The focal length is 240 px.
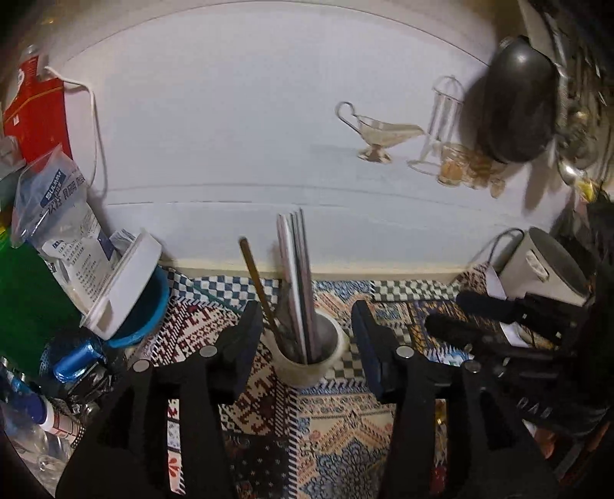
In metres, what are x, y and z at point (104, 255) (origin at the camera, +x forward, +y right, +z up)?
(0.255, -0.301, -0.012)

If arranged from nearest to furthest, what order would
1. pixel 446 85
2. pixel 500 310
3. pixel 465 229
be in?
pixel 500 310
pixel 446 85
pixel 465 229

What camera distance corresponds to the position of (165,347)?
313mm

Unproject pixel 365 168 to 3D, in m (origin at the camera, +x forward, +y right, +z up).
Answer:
(0.325, 0.084, 0.115)

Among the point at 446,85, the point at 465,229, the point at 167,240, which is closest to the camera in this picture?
the point at 446,85

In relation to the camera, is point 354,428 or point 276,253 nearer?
point 354,428

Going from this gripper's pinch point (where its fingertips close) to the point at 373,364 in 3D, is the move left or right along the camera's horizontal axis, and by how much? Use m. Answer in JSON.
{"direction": "right", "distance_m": 0.025}

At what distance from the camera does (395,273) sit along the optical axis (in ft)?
1.498

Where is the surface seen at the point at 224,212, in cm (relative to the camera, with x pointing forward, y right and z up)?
(35.6, -13.1, 5.6)

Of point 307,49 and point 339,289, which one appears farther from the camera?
point 339,289

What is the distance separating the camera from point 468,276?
1.418 ft

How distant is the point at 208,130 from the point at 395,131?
0.259m

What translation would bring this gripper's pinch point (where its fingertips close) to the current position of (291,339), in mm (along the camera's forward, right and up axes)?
(165, -21, -87)

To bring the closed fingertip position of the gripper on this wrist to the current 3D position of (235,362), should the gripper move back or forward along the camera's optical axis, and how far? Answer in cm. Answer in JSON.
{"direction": "back", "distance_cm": 5.5}

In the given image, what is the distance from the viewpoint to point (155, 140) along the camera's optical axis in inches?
10.36

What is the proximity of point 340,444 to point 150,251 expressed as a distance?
1.221ft

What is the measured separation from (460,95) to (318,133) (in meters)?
0.231

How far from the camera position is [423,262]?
18.22 inches

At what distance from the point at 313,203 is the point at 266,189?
0.242 ft

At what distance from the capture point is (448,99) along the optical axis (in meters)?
0.249

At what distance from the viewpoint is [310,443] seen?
0.774ft

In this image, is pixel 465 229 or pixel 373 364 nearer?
pixel 373 364

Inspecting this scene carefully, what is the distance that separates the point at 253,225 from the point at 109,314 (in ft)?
0.850

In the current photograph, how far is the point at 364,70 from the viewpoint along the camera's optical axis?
231 mm

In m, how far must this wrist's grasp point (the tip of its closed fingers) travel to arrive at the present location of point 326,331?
0.187

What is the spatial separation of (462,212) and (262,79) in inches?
16.21

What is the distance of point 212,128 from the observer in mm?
268
